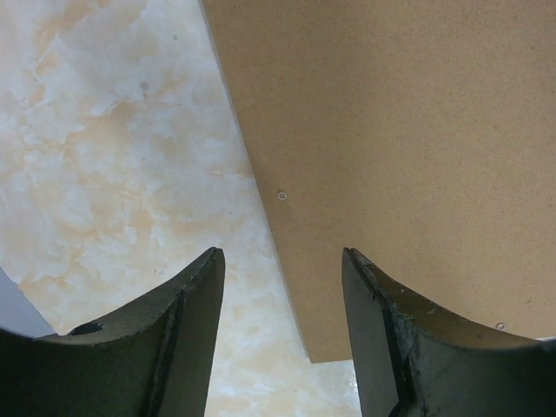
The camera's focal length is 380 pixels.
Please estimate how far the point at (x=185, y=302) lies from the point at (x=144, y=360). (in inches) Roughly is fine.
1 inch.
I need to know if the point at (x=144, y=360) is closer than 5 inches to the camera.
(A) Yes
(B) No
(A)
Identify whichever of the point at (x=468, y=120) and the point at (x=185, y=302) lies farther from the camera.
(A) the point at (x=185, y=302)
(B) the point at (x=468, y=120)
(B)
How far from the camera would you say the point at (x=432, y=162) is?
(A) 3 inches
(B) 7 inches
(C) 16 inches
(B)
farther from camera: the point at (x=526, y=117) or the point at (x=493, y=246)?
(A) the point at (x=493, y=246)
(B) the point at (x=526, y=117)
(A)
